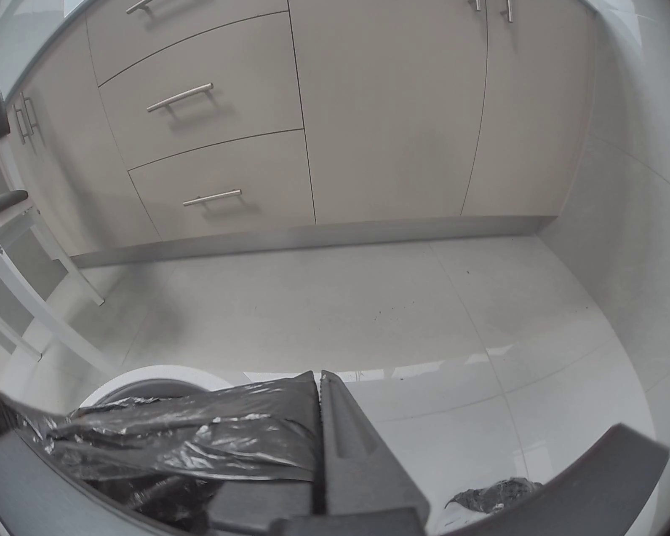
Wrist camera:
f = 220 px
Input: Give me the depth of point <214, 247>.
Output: The depth is 24.2 in.
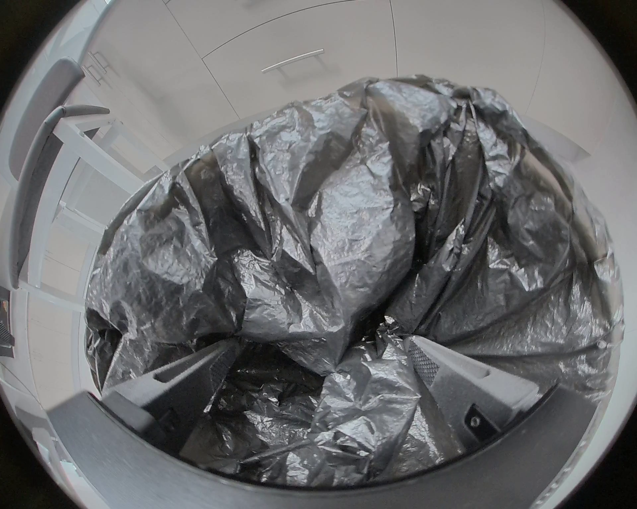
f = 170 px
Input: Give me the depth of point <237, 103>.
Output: The depth is 14.5 in.
